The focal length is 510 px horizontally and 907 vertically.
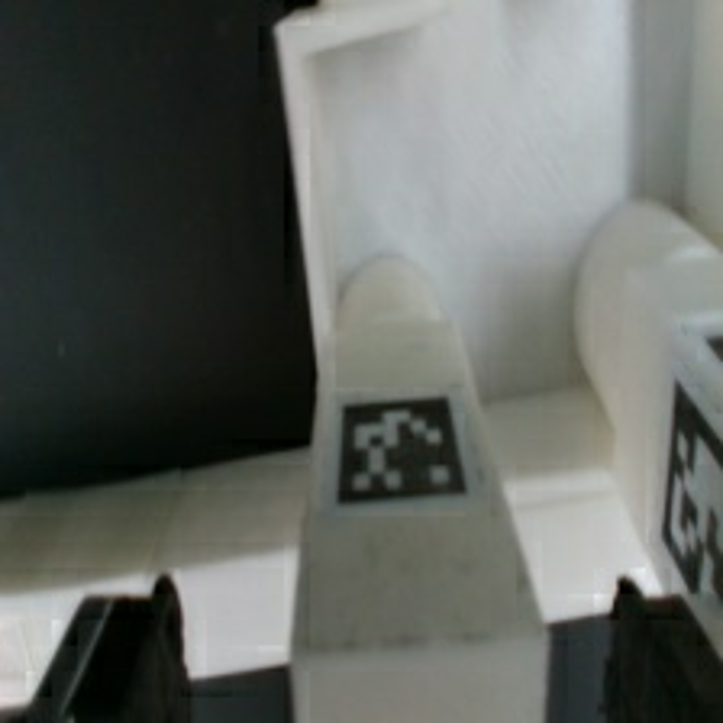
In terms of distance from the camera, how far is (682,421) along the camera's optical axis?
0.314 ft

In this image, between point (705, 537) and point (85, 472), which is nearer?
point (705, 537)

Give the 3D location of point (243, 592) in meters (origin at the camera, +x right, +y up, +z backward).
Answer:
(-0.033, -0.035, -0.136)

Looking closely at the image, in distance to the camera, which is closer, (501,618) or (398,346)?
(501,618)

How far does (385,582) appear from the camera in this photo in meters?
0.070

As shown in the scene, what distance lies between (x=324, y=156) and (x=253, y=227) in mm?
24

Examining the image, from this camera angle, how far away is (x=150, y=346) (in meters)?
0.150

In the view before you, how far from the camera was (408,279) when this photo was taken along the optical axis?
13.7 cm

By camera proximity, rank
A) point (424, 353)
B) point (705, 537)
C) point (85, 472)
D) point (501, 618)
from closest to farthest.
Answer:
1. point (501, 618)
2. point (705, 537)
3. point (424, 353)
4. point (85, 472)

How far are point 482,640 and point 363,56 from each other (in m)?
0.092

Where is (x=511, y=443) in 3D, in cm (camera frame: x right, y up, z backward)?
(3.9, -1.3, -13.7)

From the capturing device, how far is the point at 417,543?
7.4cm

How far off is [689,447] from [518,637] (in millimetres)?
52

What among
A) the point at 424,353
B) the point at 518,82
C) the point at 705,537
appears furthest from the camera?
the point at 518,82

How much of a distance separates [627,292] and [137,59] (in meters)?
0.125

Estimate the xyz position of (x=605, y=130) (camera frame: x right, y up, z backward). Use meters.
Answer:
(0.062, 0.033, -0.133)

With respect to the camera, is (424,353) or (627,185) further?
(627,185)

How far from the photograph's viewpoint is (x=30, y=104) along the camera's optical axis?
135 mm

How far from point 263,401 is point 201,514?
25 millimetres

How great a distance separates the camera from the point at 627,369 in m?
0.116

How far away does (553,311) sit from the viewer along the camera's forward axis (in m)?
0.144

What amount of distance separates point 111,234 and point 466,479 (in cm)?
11.0

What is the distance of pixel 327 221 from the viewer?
0.428ft
